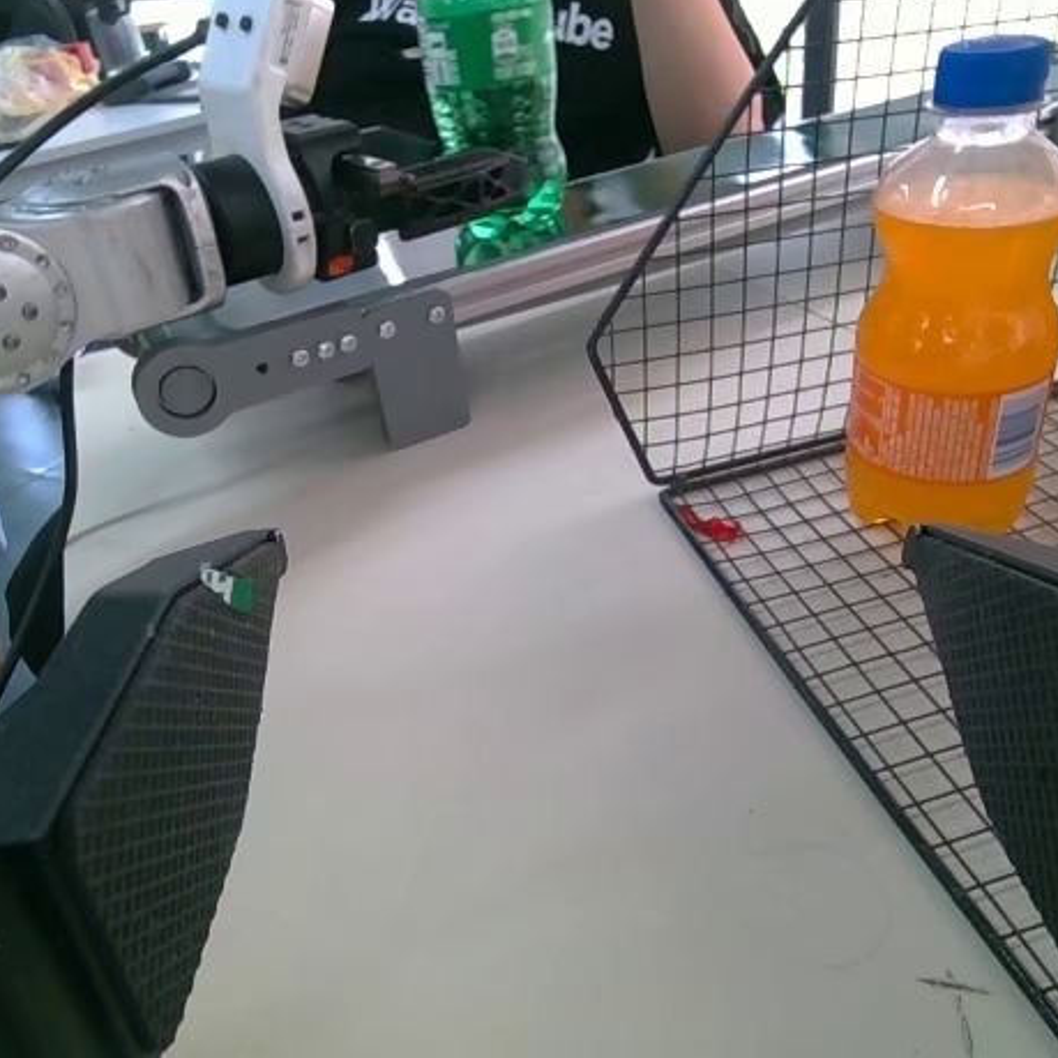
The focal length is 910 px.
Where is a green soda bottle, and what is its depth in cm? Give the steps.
Pixel: (485, 3)
Edge pixels: (432, 102), (556, 91)
Apparent size = √((556 − 432)² + (102 − 91)²) = 124 px
Real size ≈ 5.9 cm
Depth = focal length × real size ÷ apparent size = 910 × 5.9 ÷ 124 = 43.3 cm
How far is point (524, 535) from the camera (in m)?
0.352
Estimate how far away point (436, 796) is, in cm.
25.4
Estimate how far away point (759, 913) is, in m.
0.213
